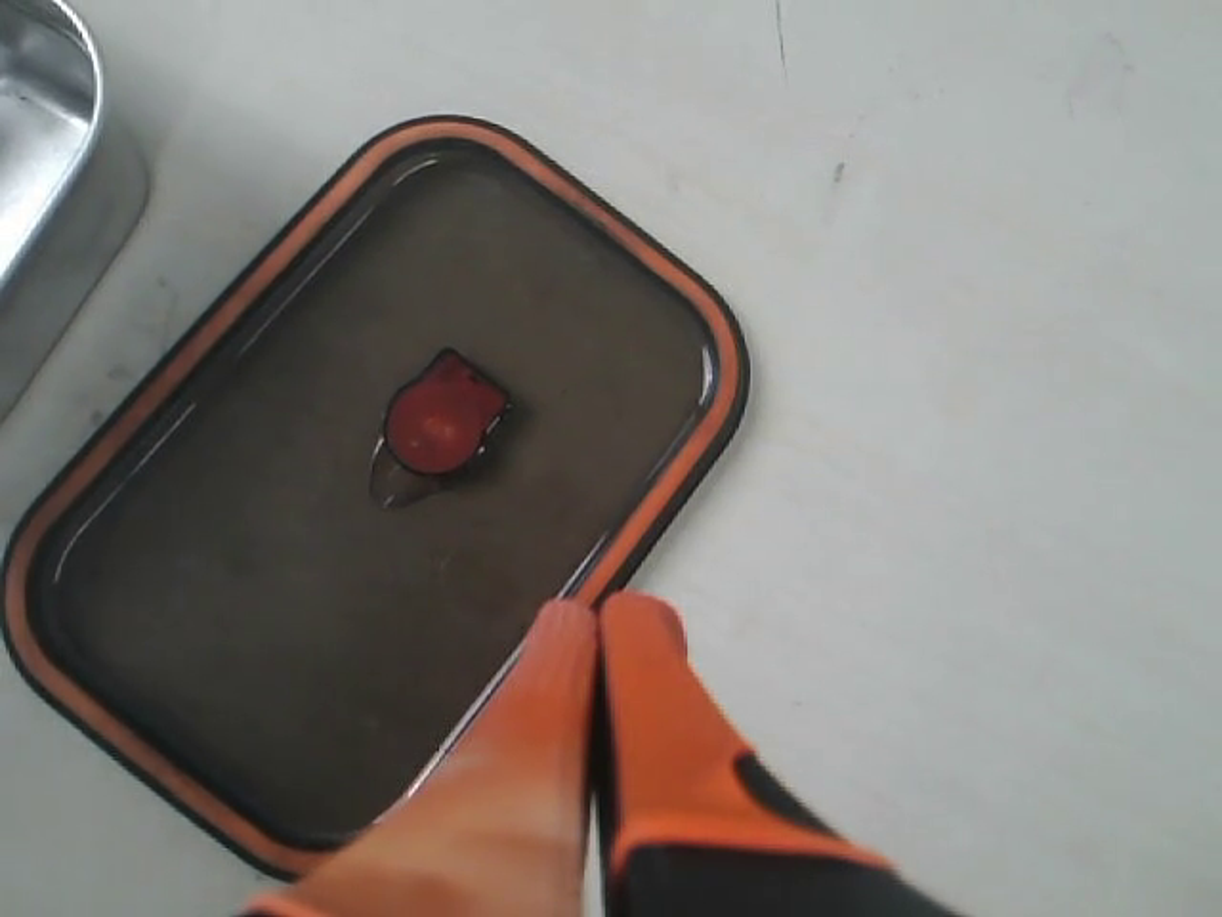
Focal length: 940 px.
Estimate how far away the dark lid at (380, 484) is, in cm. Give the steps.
Physical size ~ 22.5 cm
Endpoints: (125, 765), (623, 219)
Size in the image = sqrt((623 - 125)**2 + (765 - 219)**2) = 739 px
Distance = focal length * physical size / size in the image = 940 * 22.5 / 739 = 28.6 cm
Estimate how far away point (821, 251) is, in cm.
33.0
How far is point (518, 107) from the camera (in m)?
0.33
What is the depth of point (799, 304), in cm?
32.6
